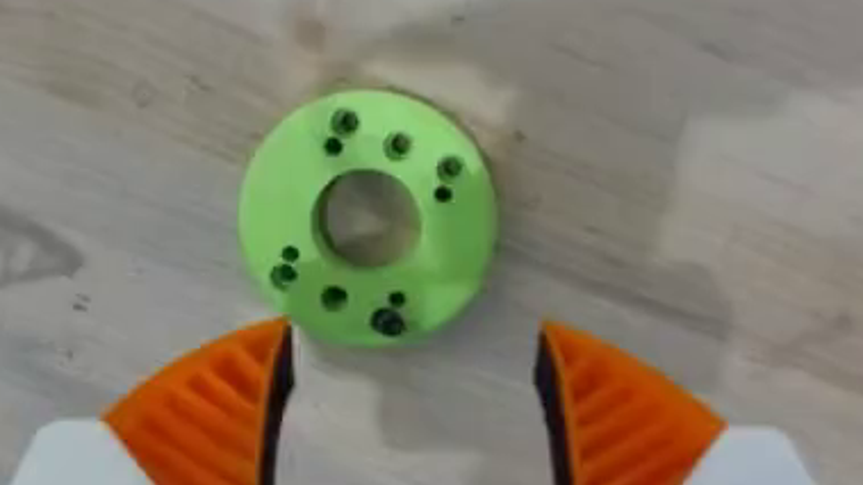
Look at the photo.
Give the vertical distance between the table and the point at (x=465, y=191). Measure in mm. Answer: About 17 mm
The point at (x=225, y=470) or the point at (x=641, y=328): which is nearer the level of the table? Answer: The point at (x=641, y=328)
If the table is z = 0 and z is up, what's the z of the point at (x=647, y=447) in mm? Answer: About 201 mm
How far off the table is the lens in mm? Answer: About 300 mm
